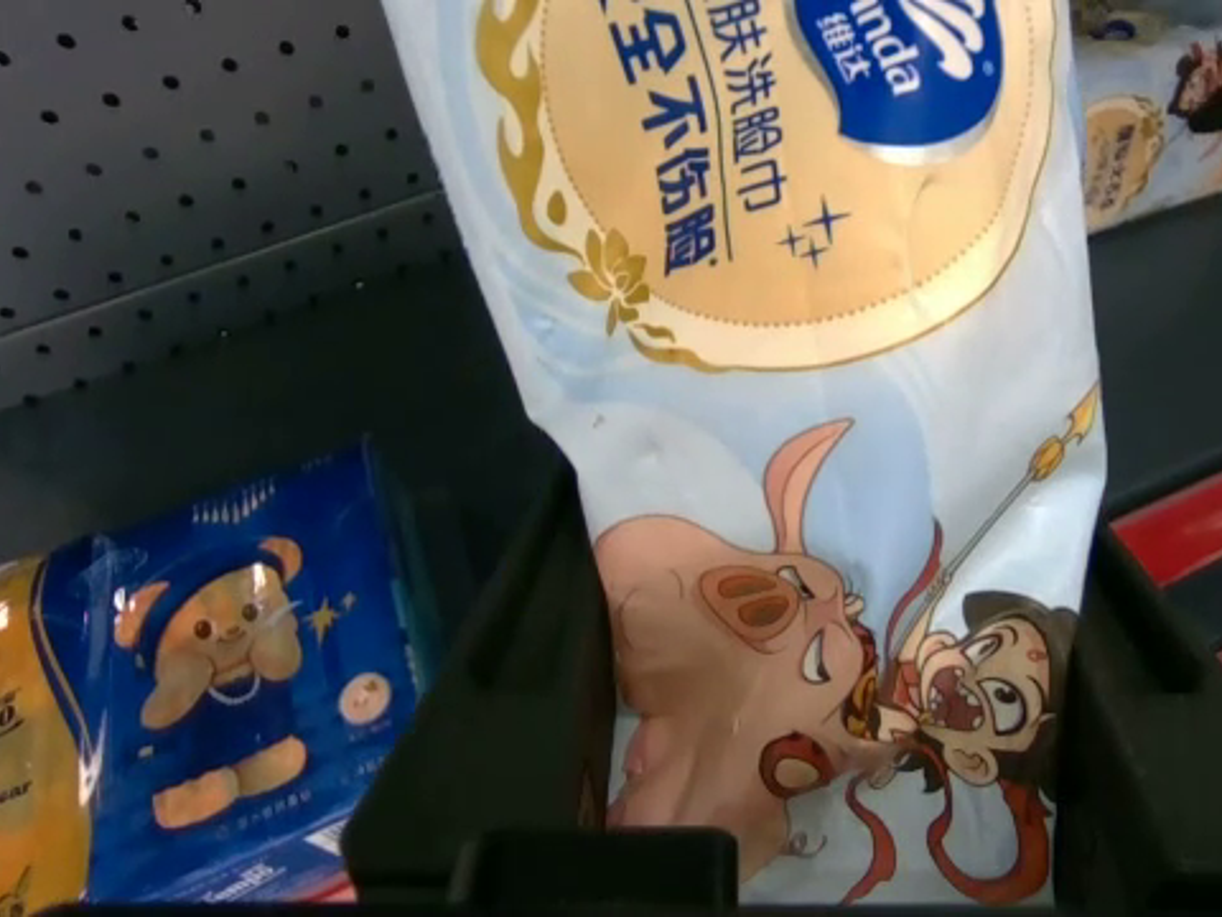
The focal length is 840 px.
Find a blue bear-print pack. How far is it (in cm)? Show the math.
Position in the image: (235, 625)
Opposite edges: (70, 720), (418, 655)
Span in the image = √((418 − 70)² + (720 − 655)²) = 354 px
Physical span ≈ 11.6 cm
Depth = focal length × physical span / span in the image = 840 × 11.6 / 354 = 27.5 cm
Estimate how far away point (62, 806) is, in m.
0.259
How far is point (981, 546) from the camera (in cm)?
9.8
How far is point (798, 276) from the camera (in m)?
0.090
